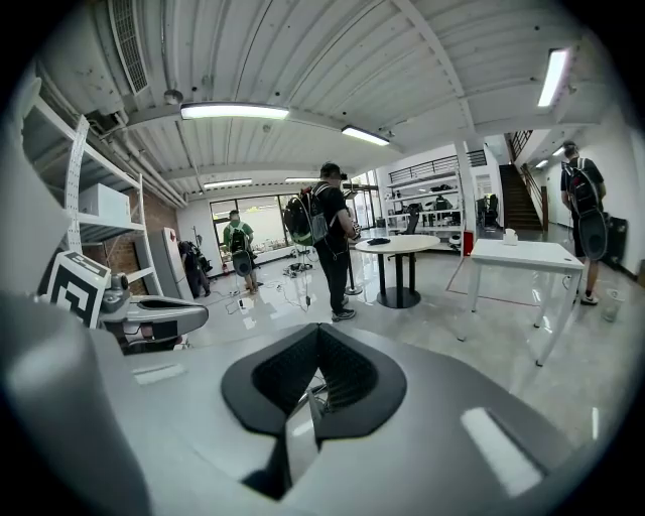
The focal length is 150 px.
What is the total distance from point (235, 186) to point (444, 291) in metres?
5.798

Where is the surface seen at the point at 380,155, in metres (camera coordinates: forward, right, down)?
(3.613, 1.601, -2.707)

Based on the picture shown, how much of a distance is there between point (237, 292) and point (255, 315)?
1175 mm

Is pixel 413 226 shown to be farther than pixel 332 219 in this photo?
Yes

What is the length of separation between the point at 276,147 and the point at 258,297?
112.68 inches

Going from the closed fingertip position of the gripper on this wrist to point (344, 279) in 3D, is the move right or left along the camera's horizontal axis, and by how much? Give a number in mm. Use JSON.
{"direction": "right", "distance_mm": 220}

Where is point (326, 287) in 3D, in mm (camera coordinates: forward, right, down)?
(2423, 64, 540)

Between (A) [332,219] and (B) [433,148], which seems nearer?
(A) [332,219]

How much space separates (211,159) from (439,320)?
13.952 feet

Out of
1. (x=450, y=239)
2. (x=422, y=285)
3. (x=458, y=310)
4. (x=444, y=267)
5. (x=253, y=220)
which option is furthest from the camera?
(x=253, y=220)

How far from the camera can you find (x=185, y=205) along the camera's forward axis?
3406 millimetres

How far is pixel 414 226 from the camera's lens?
105.90 inches

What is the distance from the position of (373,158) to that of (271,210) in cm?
381.5

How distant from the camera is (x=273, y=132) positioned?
2090 mm

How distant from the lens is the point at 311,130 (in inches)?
88.37

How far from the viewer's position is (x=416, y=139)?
2662 millimetres

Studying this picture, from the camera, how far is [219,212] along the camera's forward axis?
433.9cm

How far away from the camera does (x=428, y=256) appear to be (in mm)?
2888

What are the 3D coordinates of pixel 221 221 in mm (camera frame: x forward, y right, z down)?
(4409, -3295, -1084)

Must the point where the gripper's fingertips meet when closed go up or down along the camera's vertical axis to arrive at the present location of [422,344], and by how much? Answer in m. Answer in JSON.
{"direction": "down", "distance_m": 0.650}

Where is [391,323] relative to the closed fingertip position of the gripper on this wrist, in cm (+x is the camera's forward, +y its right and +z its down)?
(120.6, 67.0, 60.4)

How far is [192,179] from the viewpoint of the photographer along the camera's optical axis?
288.4 centimetres

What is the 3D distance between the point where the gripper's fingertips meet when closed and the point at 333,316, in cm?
157.2

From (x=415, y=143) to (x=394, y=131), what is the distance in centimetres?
95.1

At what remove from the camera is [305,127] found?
6.994 feet

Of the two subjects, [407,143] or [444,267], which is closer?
[444,267]

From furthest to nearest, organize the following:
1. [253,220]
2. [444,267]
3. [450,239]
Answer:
[253,220] → [450,239] → [444,267]
